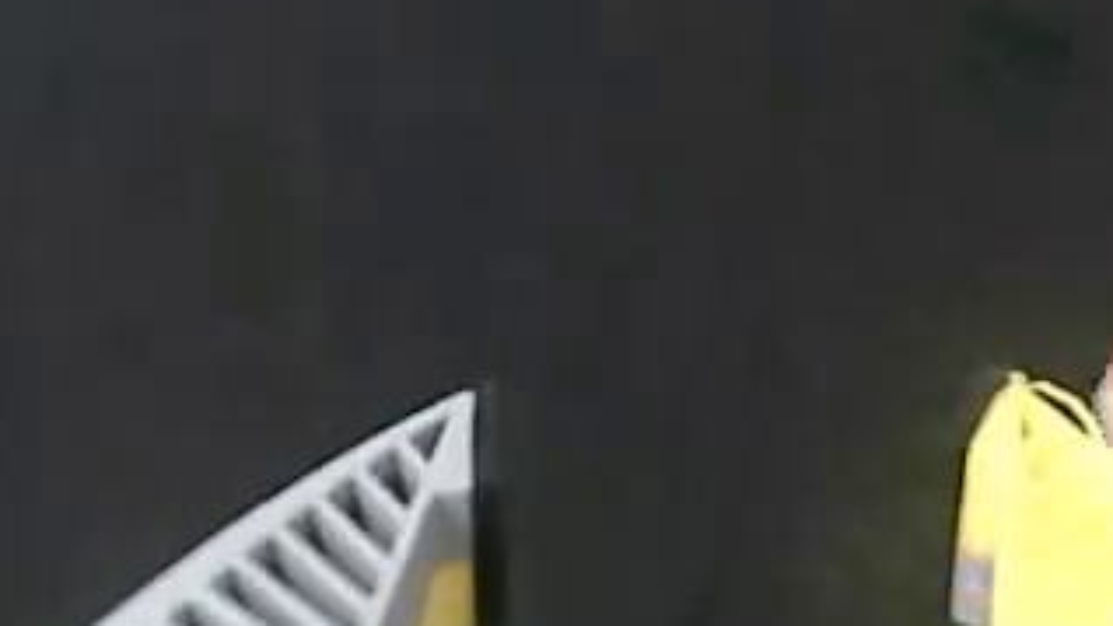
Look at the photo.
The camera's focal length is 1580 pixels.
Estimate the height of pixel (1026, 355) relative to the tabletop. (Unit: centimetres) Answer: 0.0
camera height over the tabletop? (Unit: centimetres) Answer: 18.2
